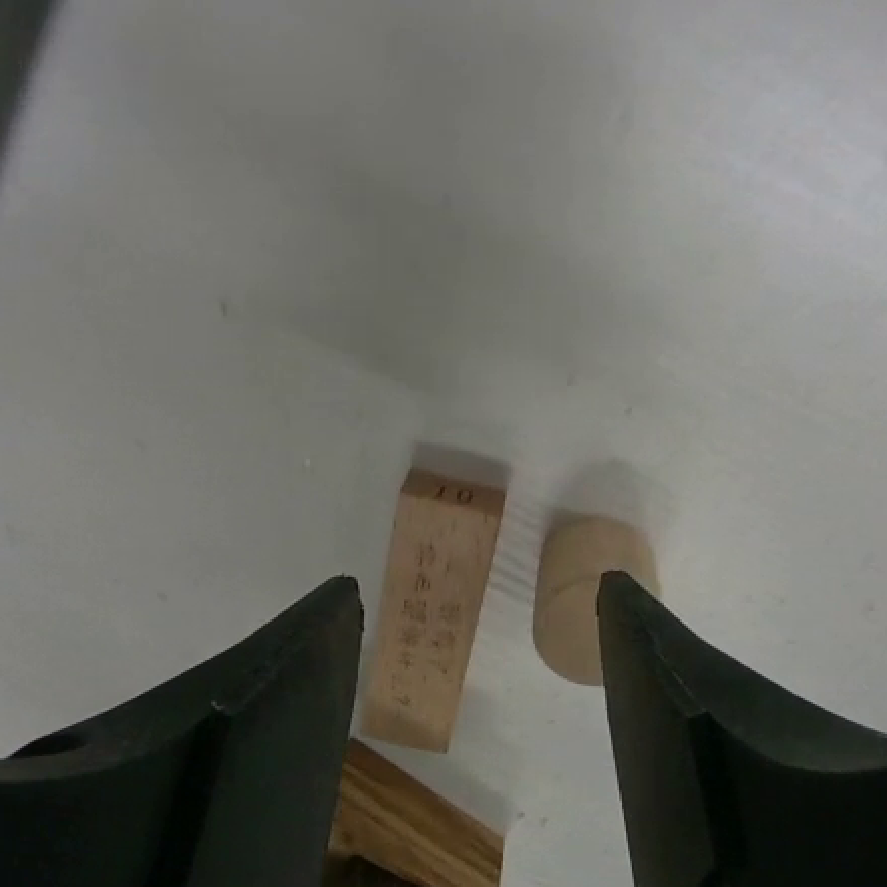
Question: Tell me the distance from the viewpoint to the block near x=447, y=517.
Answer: 18.6 centimeters

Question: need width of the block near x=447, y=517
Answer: 2.4 centimeters

